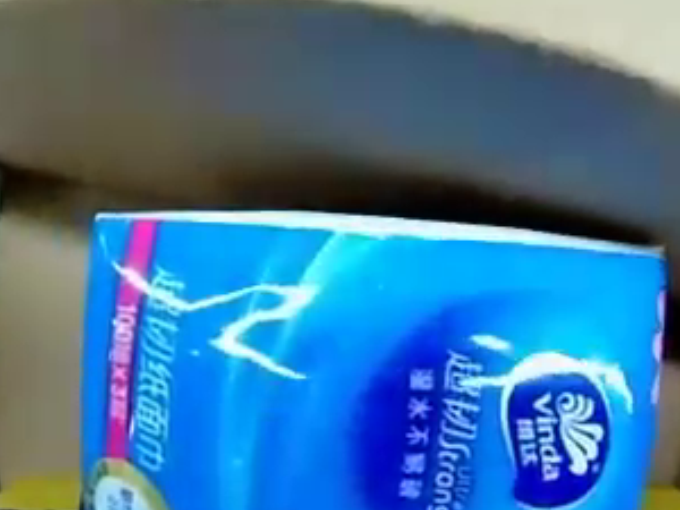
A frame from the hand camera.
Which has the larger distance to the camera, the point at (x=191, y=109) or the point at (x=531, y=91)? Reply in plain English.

Farther: the point at (x=191, y=109)

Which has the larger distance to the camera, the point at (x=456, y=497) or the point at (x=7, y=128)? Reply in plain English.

Farther: the point at (x=7, y=128)

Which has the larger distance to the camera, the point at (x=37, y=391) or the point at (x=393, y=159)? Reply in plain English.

Farther: the point at (x=37, y=391)

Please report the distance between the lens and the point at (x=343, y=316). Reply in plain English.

Roughly 0.062m.

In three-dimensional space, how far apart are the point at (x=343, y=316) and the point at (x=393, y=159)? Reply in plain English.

It's about 0.024m.

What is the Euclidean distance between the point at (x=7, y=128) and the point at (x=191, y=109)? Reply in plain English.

Straight line: 0.054m.

